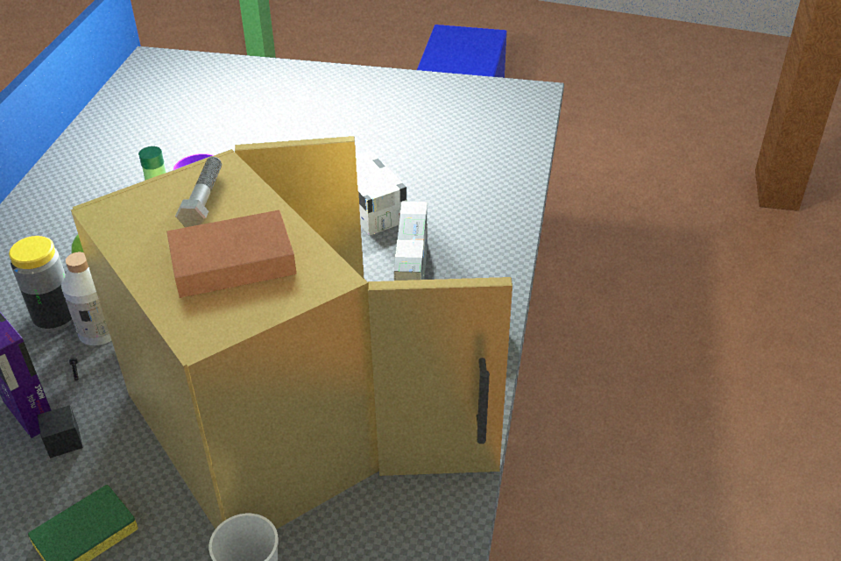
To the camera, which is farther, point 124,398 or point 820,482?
point 820,482

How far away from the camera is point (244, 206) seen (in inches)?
44.18

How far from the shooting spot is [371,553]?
1.138 m

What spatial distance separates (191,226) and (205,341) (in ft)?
0.511

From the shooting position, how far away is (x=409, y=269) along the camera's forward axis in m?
1.400

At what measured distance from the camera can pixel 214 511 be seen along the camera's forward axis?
1120mm

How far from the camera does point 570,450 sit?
2085 mm

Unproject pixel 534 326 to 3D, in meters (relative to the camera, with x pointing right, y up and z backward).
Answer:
(0.285, -0.114, -2.379)

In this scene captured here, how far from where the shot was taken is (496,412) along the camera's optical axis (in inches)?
45.16

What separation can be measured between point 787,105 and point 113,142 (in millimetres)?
1712

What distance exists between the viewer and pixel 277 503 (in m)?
1.137

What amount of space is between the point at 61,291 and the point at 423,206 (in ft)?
1.830

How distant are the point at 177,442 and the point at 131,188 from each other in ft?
1.017

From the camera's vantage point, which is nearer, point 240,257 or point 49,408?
point 240,257

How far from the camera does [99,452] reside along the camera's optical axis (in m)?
1.256

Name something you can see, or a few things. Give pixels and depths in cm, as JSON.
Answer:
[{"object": "bolt", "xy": [200, 195], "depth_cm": 109.8}]

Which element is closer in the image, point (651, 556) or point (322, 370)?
point (322, 370)

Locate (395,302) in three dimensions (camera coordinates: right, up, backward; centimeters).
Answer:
(-2.7, -2.4, -102.3)
